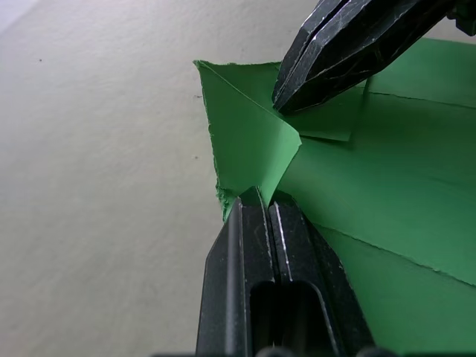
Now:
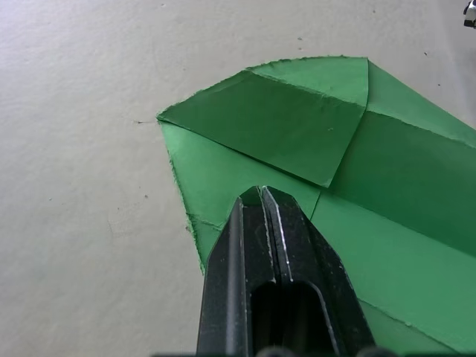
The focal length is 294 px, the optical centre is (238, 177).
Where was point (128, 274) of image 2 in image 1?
[176, 220]
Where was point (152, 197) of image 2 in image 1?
[203, 160]
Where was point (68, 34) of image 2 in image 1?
[149, 31]
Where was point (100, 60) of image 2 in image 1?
[171, 50]
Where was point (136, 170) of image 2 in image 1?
[191, 138]
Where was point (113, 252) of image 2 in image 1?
[167, 202]
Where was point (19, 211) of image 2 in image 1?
[103, 167]
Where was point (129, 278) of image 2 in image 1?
[177, 223]
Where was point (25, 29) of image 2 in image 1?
[119, 30]
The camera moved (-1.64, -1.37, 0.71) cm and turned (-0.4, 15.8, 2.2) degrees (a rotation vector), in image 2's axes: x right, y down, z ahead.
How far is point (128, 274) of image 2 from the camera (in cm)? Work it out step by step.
Match in image 1: (176, 220)
Lens distortion: small
With the camera's turn undone = (176, 220) rotated by (0.4, -15.8, -2.2) degrees = (86, 227)
Shift in y = 227 - 274 = -47 px
Pixels from centre = 227 - 177 = 50 px
Depth = (focal length * move down - pixels from centre * move ahead) / shift = (294 * (-1.37) - 50 * 0.71) / (-47) = (-402.78 - 35.5) / (-47) = -438.28 / (-47) = 9.3 cm
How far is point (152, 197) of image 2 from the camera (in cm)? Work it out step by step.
Match in image 1: (203, 160)
Lens distortion: small
With the camera's turn undone = (203, 160) rotated by (0.4, -15.8, -2.2) degrees = (115, 160)
Shift in x = 115 - 152 = -37 px
Pixels from centre = 115 - 238 = -123 px
Depth = (focal length * move right - pixels from centre * move ahead) / shift = (294 * (-1.64) - (-123) * 0.71) / (-37) = (-482.16 - (-87.33)) / (-37) = -394.83 / (-37) = 10.7 cm
